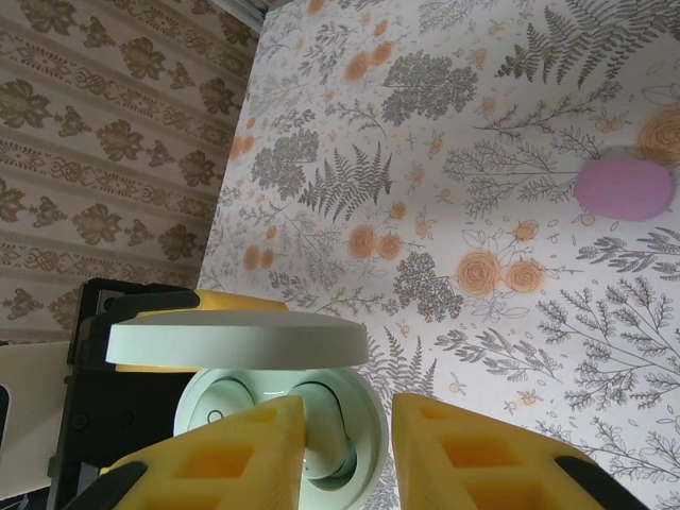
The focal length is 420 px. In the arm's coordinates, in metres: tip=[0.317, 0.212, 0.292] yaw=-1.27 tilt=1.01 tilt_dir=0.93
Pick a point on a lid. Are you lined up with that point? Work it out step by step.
Lid: at (202, 339)
Where the gripper would land if lowered straight down: (360, 411)
Error right in the picture ≈ -0.004 m
Error up in the picture ≈ 0.014 m
Picture right, in the arm's axes = (cos(yaw), sin(yaw)) = (cos(-1.27), sin(-1.27)) = (0.296, -0.955)
Picture up, in the arm's axes = (-sin(yaw), cos(yaw)) = (0.955, 0.296)
Move = error right × picture right + error up × picture up = -0.004 × (0.296, -0.955) + 0.014 × (0.955, 0.296) = (0.012, 0.008) m
New position = tip + move = (0.317, 0.212) + (0.012, 0.008) = (0.329, 0.220) m
Length of the move = √(0.012² + 0.008²) = 0.014 m
Lined up (within 0.02 m)? 0.014 < 0.02, so yes
